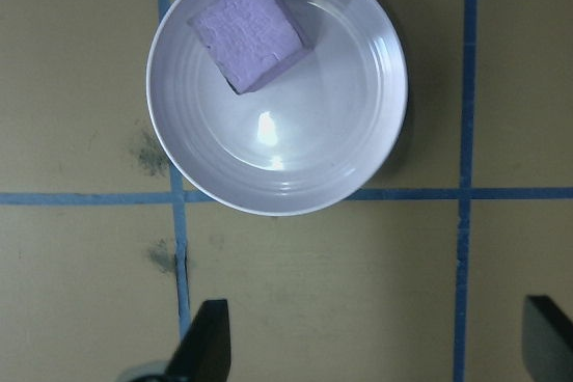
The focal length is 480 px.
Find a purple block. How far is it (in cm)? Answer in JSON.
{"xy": [252, 36], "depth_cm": 32.5}
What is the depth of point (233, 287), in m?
0.415
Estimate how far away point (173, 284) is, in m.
0.417
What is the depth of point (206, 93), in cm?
38.5
